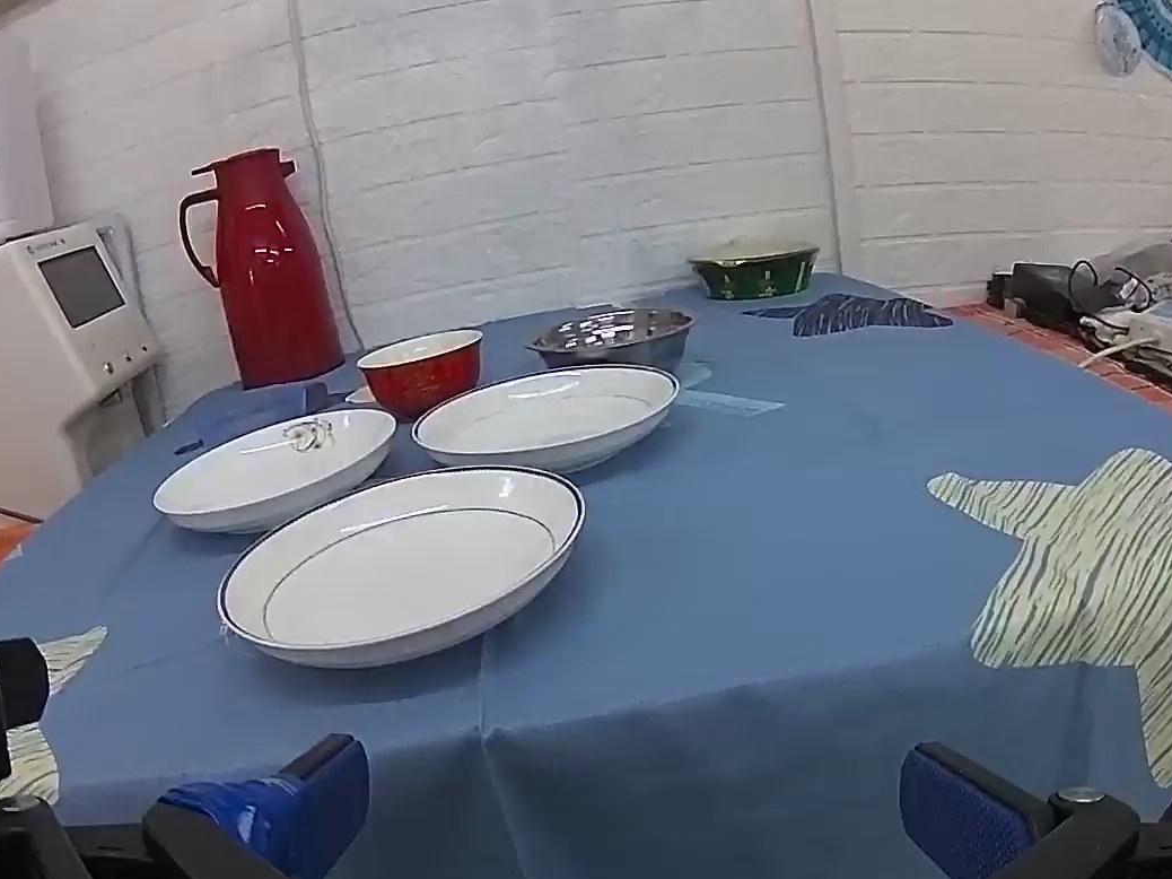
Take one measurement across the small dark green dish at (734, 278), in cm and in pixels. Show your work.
Physical size ≈ 13.3 cm
Opposite edges: (703, 281), (812, 269)
Size in pixels = √((812 - 703)² + (281 - 269)²) = 110 px
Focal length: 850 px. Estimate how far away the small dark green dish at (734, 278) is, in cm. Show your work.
Distance from the camera = focal length · physical size / size in pixels = 850 · 13.3 / 110 = 102.8 cm
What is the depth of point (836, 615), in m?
0.327
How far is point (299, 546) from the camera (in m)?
0.420
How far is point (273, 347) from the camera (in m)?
0.932
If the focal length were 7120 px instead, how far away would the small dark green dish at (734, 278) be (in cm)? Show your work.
Distance from the camera = focal length · physical size / size in pixels = 7120 · 13.3 / 110 = 860.9 cm
